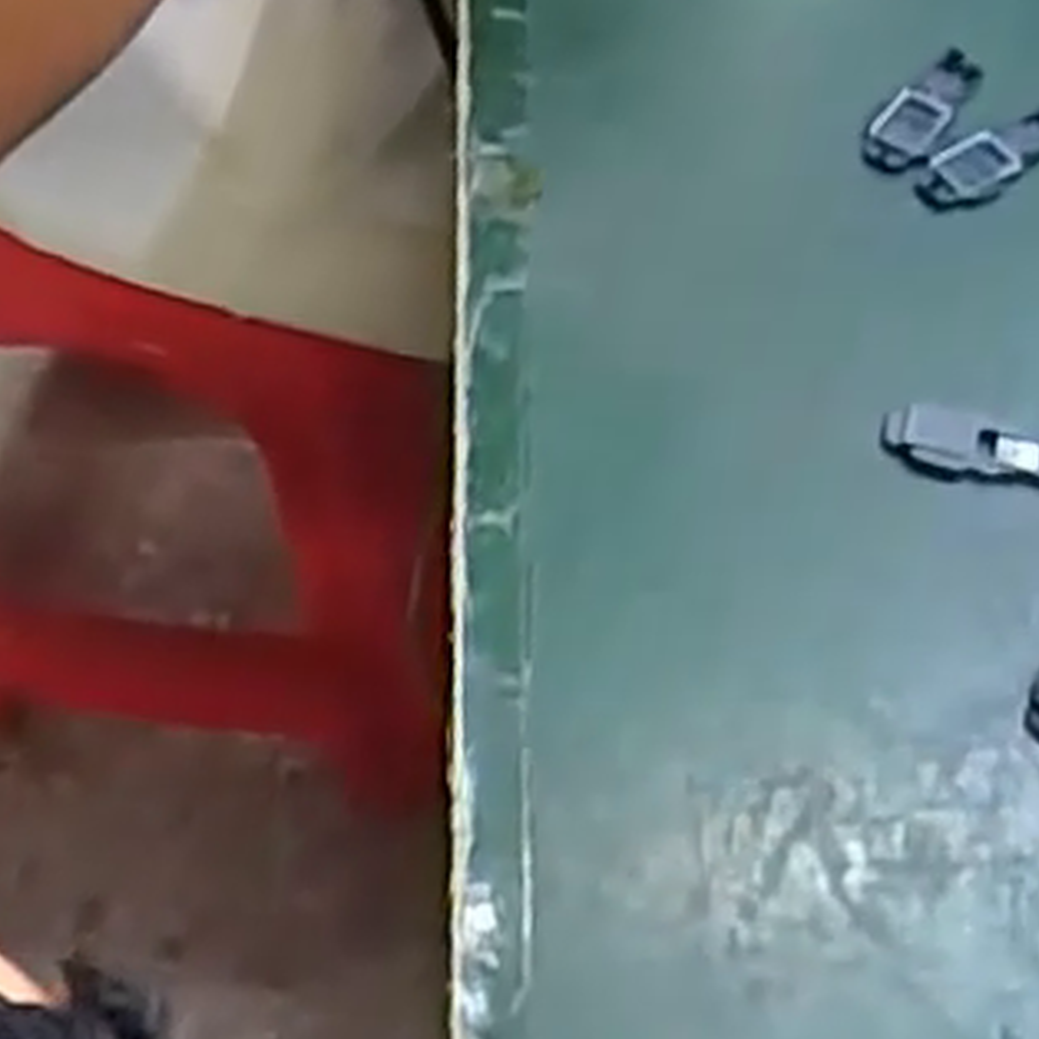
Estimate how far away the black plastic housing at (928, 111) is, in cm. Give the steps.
Edges: (973, 62), (869, 166)
Actual span ≈ 3.4 cm
Span in pixels = sqrt((973 - 869)^2 + (166 - 62)^2) = 147 px
Focal length ≈ 1870 px
Distance from the camera = focal length * actual span / span in pixels = 1870 * 3.4 / 147 = 43.3 cm
